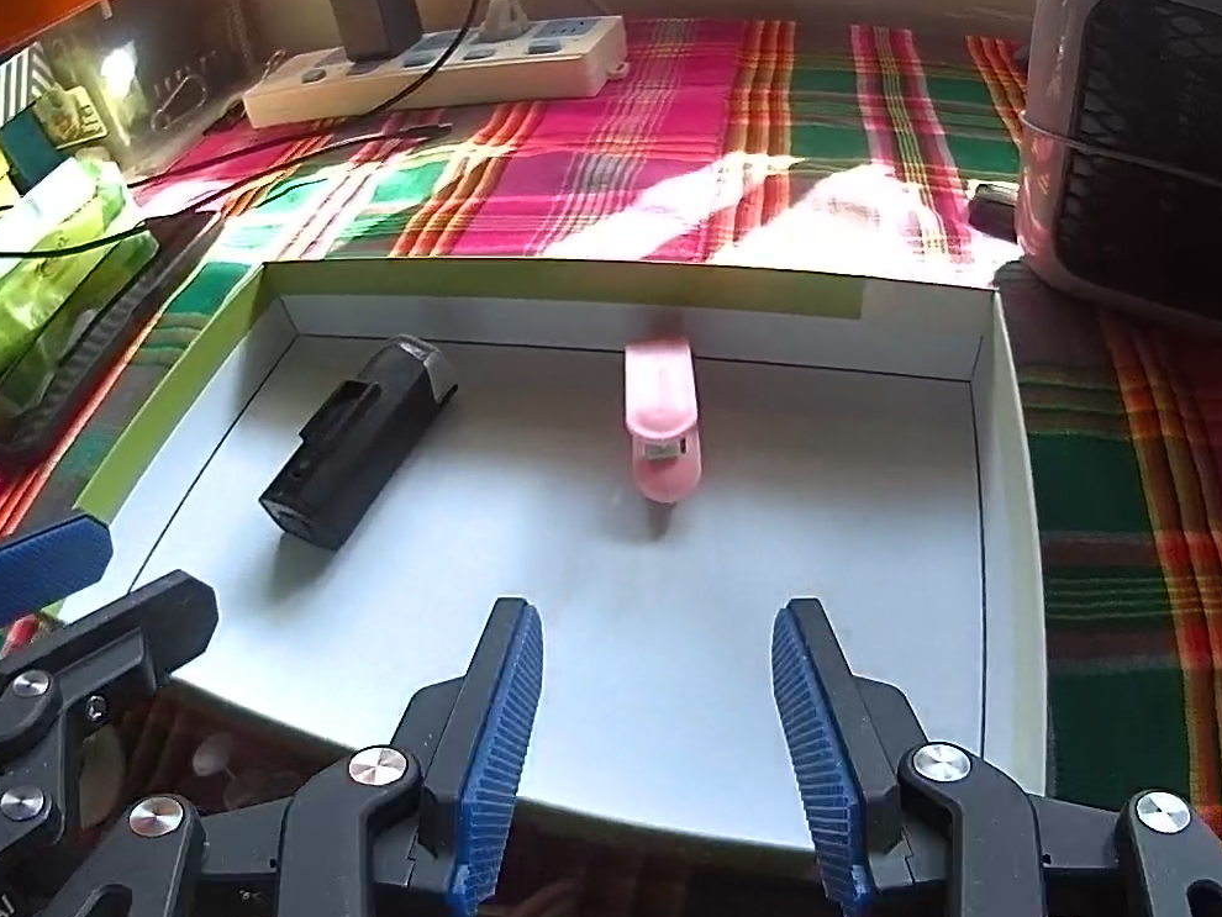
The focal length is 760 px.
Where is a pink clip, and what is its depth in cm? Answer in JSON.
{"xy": [665, 456], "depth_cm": 19.2}
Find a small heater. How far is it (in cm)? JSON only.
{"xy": [1200, 88], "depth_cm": 15.8}
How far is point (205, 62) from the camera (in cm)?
49.3
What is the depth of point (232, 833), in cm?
6.8
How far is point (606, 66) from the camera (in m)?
0.40
